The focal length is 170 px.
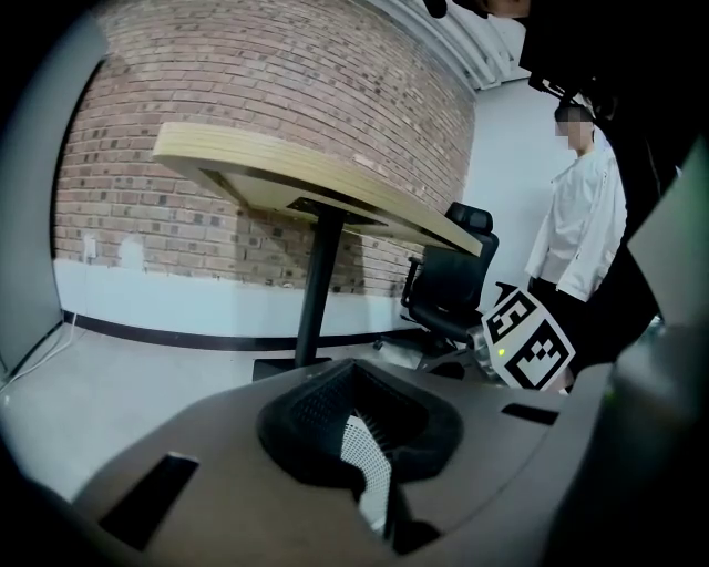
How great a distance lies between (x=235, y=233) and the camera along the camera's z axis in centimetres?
62.2

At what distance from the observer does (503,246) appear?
1025 mm

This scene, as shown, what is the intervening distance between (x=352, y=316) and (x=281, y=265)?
550mm

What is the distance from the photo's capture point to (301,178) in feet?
0.486

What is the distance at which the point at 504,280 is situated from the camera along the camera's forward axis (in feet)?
3.339

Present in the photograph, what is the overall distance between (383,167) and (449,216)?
0.604 meters

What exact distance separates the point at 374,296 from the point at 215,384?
39.35 inches

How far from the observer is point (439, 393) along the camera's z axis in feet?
0.204

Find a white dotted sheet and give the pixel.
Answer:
(368, 460)

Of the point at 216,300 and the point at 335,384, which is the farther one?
the point at 216,300

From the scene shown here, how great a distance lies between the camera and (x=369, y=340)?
1182mm

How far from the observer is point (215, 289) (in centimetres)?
63.9

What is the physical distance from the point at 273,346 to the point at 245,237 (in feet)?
1.881

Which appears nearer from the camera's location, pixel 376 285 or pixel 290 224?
pixel 290 224

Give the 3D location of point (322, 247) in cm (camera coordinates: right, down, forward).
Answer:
(-8.7, -9.6, 46.9)

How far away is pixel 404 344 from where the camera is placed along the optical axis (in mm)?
1233

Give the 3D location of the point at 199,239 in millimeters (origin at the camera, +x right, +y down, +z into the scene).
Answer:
(-652, -176, 554)

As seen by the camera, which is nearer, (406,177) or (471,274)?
(406,177)
